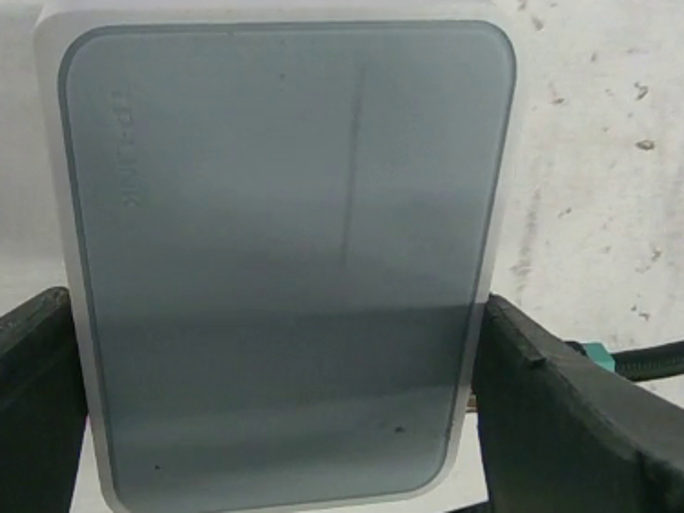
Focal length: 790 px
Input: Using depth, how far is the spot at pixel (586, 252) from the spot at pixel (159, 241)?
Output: That's roughly 25.2 cm.
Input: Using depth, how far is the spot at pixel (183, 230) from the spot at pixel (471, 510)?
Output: That's roughly 26.9 cm.
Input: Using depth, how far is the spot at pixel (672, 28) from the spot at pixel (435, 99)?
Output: That's roughly 24.8 cm.
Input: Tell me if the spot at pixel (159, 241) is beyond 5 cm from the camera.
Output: Yes.
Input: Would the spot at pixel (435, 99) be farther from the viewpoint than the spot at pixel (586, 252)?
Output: No.
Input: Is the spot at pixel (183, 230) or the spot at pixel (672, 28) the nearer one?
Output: The spot at pixel (183, 230) is nearer the lens.
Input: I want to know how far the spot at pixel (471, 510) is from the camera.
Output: 34.9 cm, roughly.
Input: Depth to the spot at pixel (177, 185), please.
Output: About 11.4 cm.
